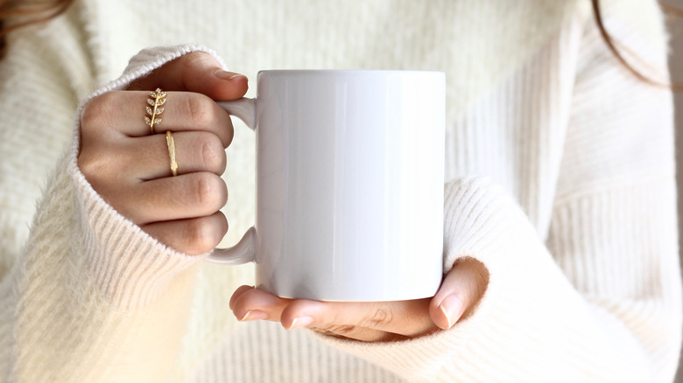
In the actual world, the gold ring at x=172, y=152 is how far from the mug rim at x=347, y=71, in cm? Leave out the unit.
8.5
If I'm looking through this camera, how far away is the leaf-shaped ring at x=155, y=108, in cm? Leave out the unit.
43.8
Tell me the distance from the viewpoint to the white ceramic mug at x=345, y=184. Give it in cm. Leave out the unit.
42.4
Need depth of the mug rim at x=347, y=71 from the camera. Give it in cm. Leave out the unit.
41.6
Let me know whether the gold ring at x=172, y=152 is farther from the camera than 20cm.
Yep.
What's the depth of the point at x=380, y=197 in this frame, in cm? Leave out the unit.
42.7
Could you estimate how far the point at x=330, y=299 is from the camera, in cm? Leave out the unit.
43.6
